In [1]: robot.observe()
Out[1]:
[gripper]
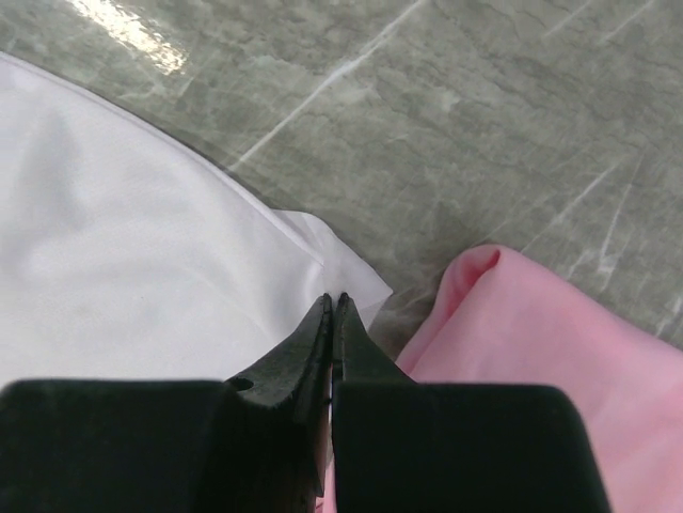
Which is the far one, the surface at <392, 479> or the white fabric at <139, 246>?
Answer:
The white fabric at <139, 246>
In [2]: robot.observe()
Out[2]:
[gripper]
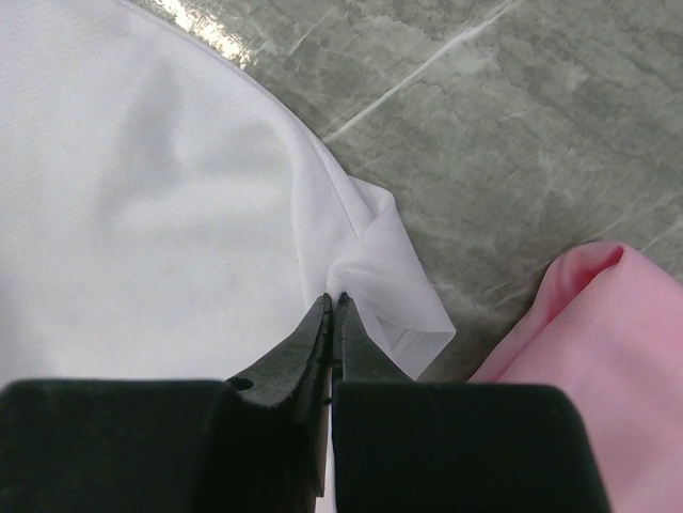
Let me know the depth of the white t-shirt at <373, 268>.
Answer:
16 cm
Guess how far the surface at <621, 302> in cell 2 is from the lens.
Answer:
15 cm
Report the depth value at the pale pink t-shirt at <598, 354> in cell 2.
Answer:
16 cm
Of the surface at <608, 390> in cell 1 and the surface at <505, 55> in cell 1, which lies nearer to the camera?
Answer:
The surface at <505, 55> in cell 1
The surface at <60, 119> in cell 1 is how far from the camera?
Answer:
14 cm
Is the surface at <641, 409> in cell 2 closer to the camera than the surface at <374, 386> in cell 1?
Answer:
Nope
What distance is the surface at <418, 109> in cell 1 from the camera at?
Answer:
17 cm
